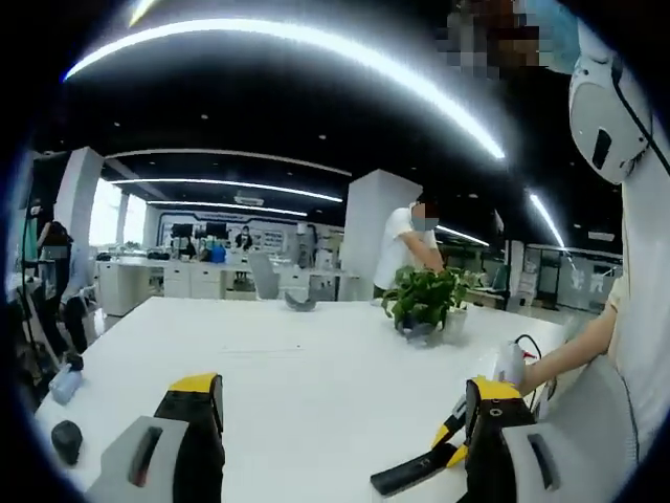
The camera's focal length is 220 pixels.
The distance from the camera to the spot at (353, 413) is 36 centimeters.
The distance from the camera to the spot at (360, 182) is 324 centimeters.
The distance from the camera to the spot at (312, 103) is 171 centimeters.
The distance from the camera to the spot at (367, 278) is 299 centimeters.
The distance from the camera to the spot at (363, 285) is 304 centimeters.
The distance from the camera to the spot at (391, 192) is 296 centimeters.
